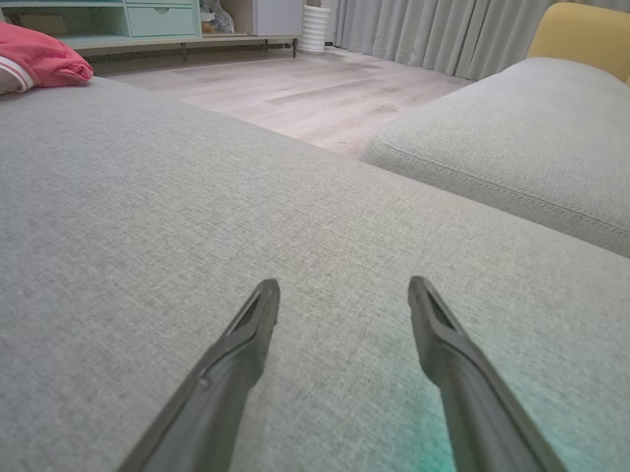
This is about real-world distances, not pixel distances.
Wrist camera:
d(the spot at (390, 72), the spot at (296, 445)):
317 centimeters
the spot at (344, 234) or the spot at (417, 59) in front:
the spot at (344, 234)
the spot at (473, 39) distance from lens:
292 centimeters
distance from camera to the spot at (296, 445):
8 centimeters
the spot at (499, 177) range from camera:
38 centimeters
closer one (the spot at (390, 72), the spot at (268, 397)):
the spot at (268, 397)
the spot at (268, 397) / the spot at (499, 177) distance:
39 centimeters
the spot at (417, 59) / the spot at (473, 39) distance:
53 centimeters
